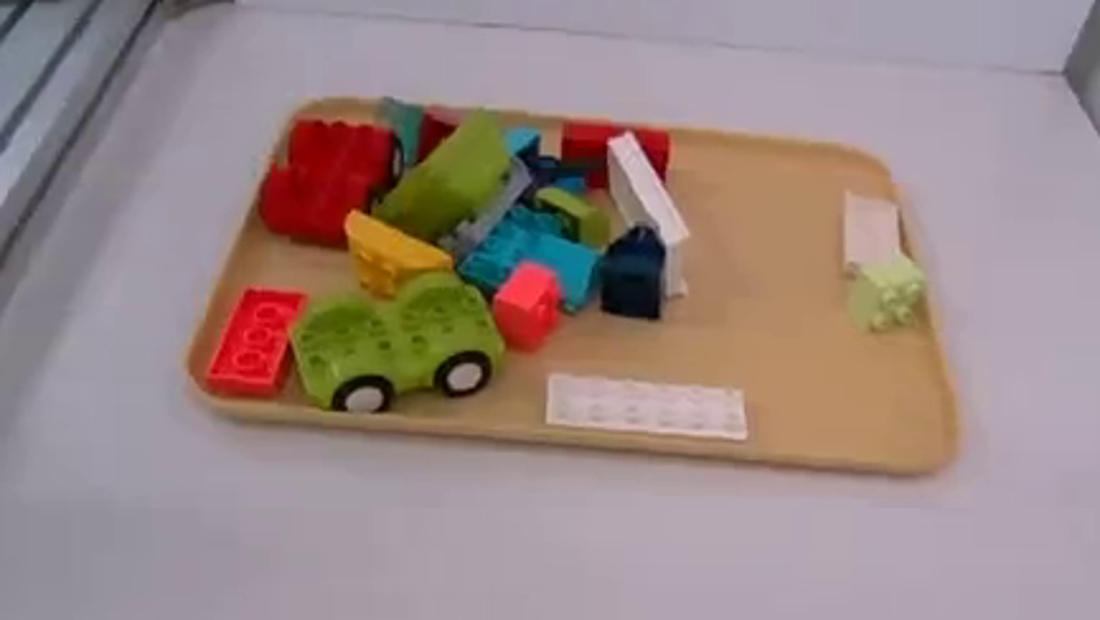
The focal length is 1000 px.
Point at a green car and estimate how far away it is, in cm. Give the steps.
Location: (392, 349)
Opposite edges: (292, 366), (494, 325)
Size in the image = sqrt((494 - 292)**2 + (366 - 325)**2) = 206 px
Physical size ~ 9.6 cm
Depth = focal length * physical size / size in the image = 1000 * 9.6 / 206 = 46.6 cm
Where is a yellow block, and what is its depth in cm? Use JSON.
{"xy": [397, 257], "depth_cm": 50.1}
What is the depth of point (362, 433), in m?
0.467
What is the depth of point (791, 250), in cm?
58.3
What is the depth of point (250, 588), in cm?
40.9
